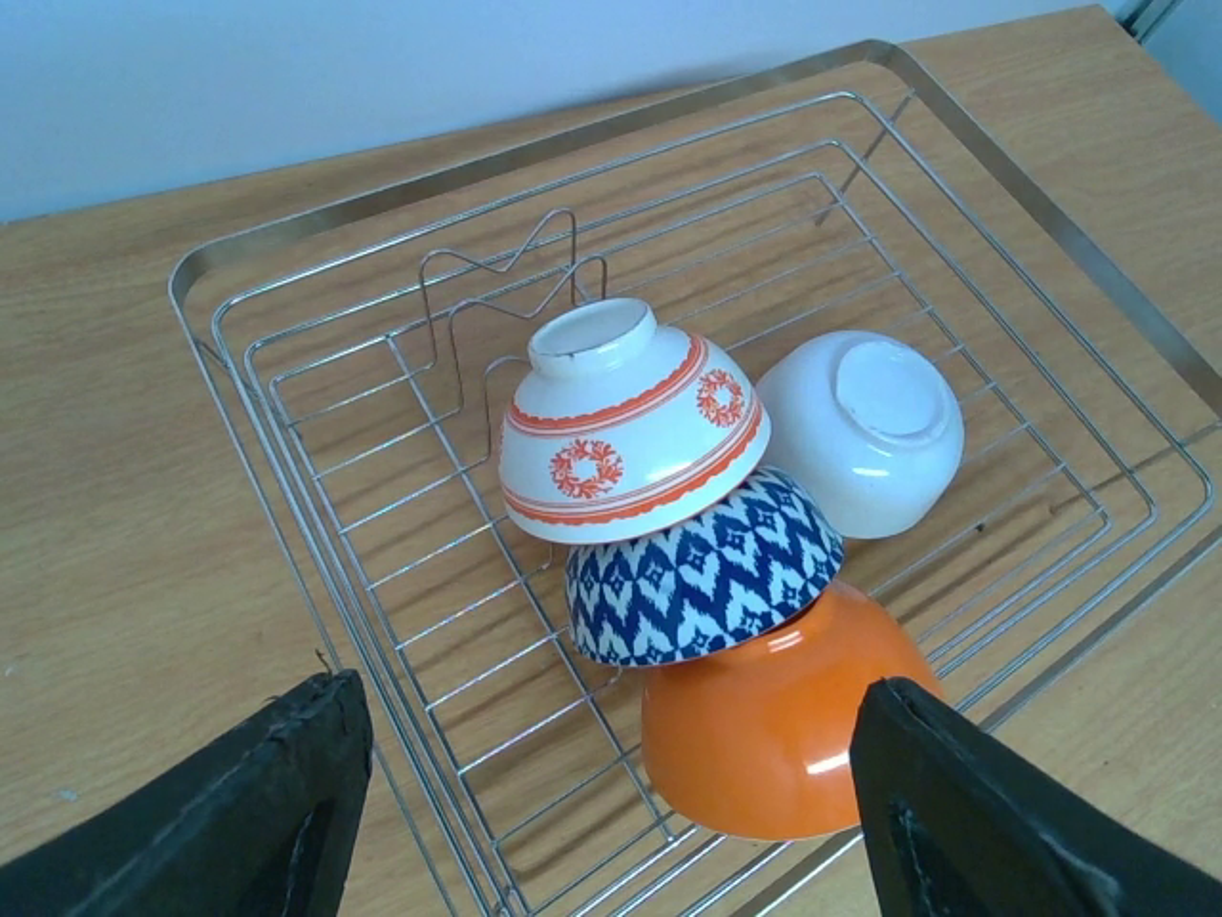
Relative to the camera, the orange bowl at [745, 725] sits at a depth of twenty-five centimetres.
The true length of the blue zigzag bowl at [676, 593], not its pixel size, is eleven centimetres.
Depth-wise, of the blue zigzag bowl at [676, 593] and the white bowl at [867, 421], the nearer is the blue zigzag bowl.
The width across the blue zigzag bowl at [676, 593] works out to four centimetres.
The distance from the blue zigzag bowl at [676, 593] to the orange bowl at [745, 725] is five centimetres.
